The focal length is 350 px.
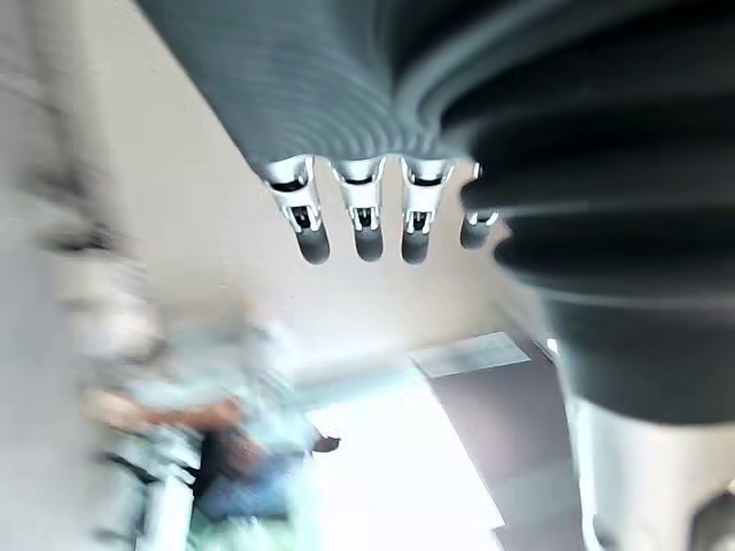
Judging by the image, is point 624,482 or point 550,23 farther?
point 624,482

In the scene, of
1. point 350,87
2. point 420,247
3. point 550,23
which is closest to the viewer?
point 550,23

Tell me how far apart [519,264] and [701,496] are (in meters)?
0.075

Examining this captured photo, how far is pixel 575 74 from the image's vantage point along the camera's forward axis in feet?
0.165

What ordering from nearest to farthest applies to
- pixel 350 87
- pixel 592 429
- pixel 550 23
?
pixel 550 23 < pixel 350 87 < pixel 592 429

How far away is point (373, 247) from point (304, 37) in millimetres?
126

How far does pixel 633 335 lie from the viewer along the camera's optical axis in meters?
0.077

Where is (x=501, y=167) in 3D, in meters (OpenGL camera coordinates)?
(0.024, 0.023, -0.067)

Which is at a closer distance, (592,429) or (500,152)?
(500,152)

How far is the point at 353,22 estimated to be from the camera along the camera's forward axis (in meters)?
0.060

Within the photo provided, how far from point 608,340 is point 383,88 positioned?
0.243 feet

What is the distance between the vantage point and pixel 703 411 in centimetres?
7.5

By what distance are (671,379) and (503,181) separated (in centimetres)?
5.8

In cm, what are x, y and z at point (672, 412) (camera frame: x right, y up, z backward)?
(6.5, -2.8, -7.6)

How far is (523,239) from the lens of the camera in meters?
0.073

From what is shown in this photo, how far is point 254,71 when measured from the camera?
0.237ft

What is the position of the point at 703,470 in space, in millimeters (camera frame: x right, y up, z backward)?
(73, -41, -76)

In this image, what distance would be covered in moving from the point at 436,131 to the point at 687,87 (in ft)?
0.146

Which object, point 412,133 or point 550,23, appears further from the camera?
point 412,133

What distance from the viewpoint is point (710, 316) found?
0.208ft

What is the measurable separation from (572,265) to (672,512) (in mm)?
84

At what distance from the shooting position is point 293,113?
0.267 feet

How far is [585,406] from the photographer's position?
0.094 meters
